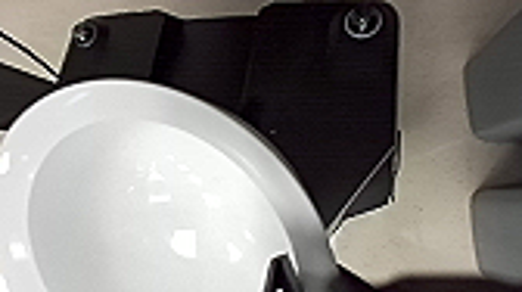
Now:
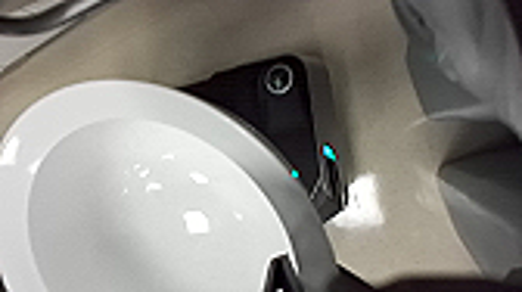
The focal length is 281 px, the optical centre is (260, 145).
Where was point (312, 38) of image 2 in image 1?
hidden
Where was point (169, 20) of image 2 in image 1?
out of view
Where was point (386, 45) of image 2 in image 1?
[447, 49]
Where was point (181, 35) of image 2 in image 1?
out of view
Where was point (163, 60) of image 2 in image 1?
[185, 1]
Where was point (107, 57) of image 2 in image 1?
out of view
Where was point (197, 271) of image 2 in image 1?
out of view
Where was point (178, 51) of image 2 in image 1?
out of view
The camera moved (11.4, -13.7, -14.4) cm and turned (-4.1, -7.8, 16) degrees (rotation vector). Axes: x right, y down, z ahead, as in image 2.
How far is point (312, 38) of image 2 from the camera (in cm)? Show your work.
Match in image 1: hidden, so can't triangulate
Depth by eye ≈ 79.5 cm
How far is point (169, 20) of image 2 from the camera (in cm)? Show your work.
Match in image 1: out of view, so can't triangulate
Depth by eye ≈ 99.9 cm
